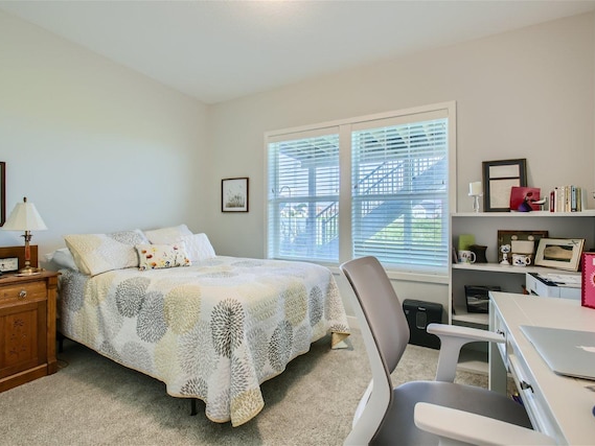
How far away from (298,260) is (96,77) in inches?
110

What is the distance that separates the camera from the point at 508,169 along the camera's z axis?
2546 millimetres

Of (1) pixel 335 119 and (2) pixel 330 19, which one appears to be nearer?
(2) pixel 330 19

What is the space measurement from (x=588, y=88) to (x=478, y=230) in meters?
1.30

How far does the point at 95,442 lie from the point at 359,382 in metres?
1.59

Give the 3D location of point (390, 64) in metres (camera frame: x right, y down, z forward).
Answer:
(0.93, -1.59, 3.01)

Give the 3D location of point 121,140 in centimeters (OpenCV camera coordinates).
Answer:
(-185, -87, 309)

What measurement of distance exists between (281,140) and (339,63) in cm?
103

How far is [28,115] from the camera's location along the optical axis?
239 centimetres

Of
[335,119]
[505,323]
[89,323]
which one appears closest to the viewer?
[505,323]

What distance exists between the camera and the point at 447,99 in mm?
2784

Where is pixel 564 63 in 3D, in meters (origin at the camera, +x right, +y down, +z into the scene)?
(2.08, -1.25, 2.41)

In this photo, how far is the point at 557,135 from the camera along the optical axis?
7.98 ft

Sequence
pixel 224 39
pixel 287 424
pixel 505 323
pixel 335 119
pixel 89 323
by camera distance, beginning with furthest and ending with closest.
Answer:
pixel 335 119 → pixel 224 39 → pixel 89 323 → pixel 287 424 → pixel 505 323

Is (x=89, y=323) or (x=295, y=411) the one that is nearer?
(x=295, y=411)

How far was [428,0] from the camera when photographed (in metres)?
2.20

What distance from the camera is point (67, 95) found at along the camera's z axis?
265cm

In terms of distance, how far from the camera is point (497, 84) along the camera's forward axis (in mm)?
2611

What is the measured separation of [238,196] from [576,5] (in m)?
3.50

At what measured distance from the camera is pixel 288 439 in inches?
61.4

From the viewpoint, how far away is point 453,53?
9.06 ft

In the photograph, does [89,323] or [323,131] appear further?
[323,131]

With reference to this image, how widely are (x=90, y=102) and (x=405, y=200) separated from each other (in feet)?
10.5
